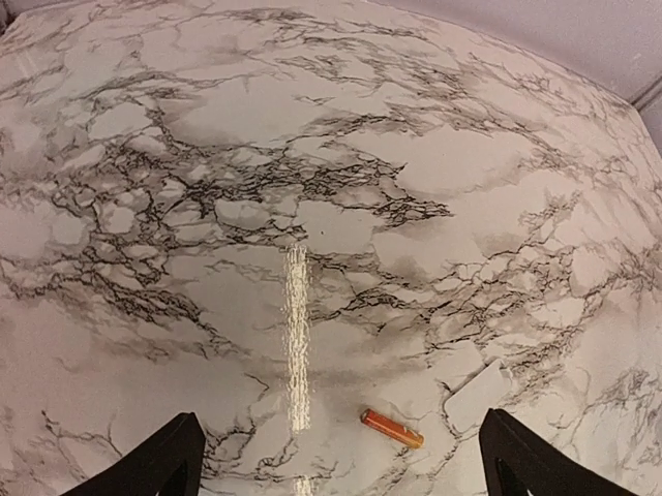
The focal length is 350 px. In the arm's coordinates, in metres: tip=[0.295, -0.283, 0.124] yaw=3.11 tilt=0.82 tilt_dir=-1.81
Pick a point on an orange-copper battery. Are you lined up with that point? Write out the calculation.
Orange-copper battery: pixel (375, 421)
Where the gripper would land, going straight down: (301, 412)
Error right in the picture: about 0.046 m
Error up in the picture: about -0.007 m
Picture right, in the arm's axes = (cos(yaw), sin(yaw)) = (cos(3.11), sin(3.11)) = (-1.000, 0.032)
Picture up, in the arm's axes = (-sin(yaw), cos(yaw)) = (-0.032, -1.000)
Move = error right * picture right + error up * picture up = 0.046 * (-1.000, 0.032) + (-0.007) * (-0.032, -1.000) = (-0.046, 0.008) m
Target = tip + move = (0.295, -0.283) + (-0.046, 0.008) = (0.249, -0.275) m
Distance to move = sqrt((-0.046)^2 + 0.008^2) = 0.047 m
Lined up (within 0.02 m)? 0.047 >= 0.02, so no
